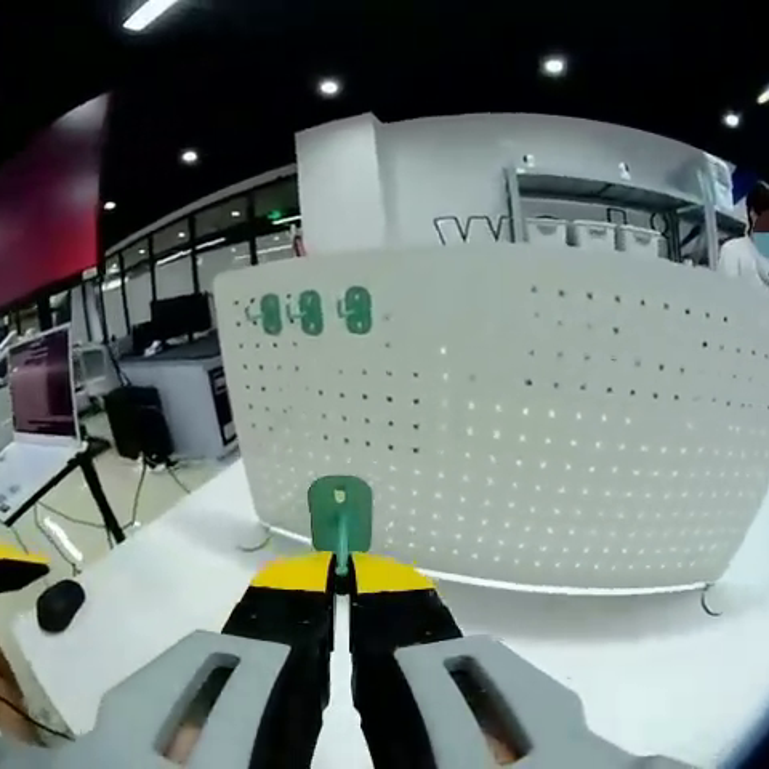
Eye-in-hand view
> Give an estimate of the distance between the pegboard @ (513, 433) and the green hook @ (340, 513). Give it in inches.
Roughly 8.5 in.
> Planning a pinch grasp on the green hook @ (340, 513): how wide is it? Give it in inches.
Roughly 1.0 in.
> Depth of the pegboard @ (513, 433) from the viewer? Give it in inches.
Roughly 10.9 in.
